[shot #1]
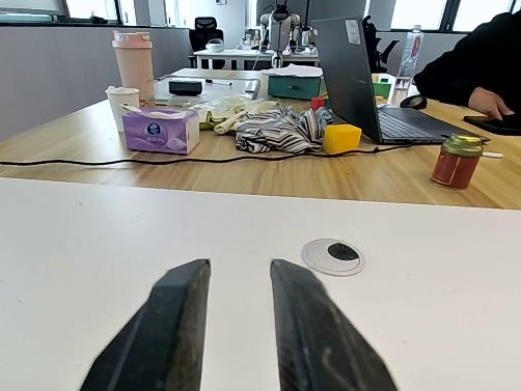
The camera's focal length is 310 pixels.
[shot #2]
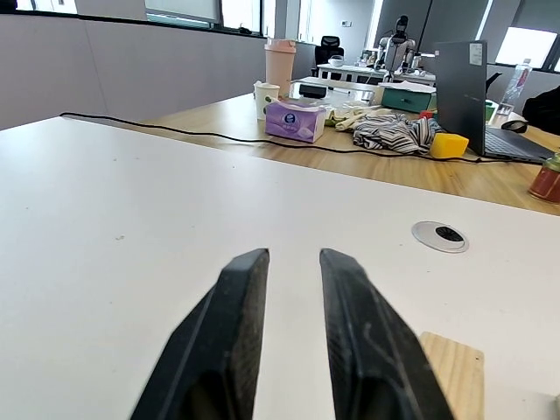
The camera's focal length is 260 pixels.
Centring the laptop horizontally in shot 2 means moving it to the left.
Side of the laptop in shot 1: right.
